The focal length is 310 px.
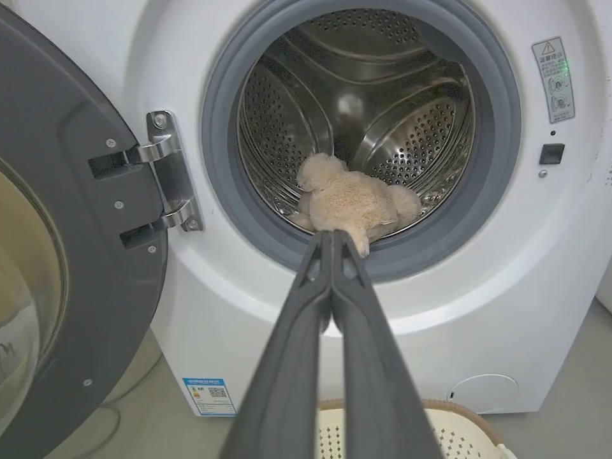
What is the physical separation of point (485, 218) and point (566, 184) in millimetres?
94

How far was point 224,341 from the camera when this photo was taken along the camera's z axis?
473 mm

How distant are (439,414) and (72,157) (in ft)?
1.702

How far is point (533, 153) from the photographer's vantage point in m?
0.307

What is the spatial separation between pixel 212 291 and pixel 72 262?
163 mm

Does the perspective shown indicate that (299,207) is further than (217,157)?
Yes

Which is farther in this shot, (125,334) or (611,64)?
(125,334)

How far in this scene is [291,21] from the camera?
27.8 cm

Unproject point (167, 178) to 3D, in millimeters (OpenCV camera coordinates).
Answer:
(-158, -58, 366)

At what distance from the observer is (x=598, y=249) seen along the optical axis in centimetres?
32.8

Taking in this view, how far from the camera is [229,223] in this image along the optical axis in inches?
15.64

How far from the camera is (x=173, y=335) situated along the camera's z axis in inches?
18.82

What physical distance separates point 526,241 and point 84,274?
483mm

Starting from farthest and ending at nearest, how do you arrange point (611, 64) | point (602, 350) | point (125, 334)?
point (602, 350)
point (125, 334)
point (611, 64)

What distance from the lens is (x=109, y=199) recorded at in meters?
0.304

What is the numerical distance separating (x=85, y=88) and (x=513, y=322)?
0.542 metres

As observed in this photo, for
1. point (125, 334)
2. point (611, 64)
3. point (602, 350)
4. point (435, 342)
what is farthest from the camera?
point (602, 350)

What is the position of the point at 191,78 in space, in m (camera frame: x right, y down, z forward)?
(-0.115, -0.152, 0.317)

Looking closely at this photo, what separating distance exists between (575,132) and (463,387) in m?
0.400

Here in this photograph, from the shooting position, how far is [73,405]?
34.6 cm

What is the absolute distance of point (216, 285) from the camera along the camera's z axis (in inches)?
16.88

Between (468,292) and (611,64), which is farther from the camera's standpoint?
(468,292)

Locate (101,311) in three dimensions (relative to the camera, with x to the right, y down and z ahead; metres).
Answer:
(-0.207, 0.083, 0.331)
